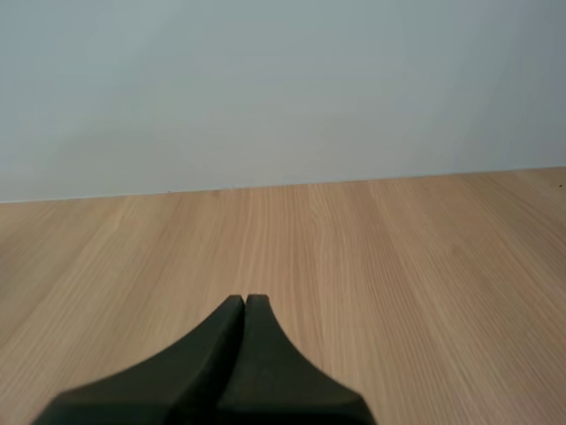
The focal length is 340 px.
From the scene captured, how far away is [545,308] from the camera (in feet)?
0.901

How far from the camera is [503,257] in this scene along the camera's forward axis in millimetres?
330

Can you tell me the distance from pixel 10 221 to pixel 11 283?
0.509 ft

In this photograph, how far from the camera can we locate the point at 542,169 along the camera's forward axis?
1.540 feet

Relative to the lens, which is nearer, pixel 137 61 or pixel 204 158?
pixel 137 61

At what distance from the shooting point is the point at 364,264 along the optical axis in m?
0.337

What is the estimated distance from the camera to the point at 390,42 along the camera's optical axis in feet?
1.289

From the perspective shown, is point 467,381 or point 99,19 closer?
point 467,381

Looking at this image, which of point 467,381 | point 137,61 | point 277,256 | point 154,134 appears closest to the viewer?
point 467,381

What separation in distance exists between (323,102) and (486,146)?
0.232 metres

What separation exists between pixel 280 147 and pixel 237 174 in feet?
0.243

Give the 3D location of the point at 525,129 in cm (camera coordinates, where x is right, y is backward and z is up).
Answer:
(31.8, -44.8, 11.4)

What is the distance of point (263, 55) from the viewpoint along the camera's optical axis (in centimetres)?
40.0

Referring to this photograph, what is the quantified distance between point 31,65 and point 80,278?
267 millimetres

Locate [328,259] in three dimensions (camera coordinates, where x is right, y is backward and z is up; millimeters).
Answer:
(44, -348, -44)

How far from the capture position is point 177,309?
30.6 centimetres

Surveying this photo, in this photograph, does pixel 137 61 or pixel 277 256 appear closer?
pixel 277 256

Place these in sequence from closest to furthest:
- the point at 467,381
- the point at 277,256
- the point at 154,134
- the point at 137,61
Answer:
the point at 467,381 < the point at 277,256 < the point at 137,61 < the point at 154,134

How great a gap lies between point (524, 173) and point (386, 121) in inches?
8.19

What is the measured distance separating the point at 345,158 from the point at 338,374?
0.989ft

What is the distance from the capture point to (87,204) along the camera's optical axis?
48.5cm

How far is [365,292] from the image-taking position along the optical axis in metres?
0.306

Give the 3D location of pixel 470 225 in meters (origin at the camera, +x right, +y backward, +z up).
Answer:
(0.205, -0.376, -0.010)
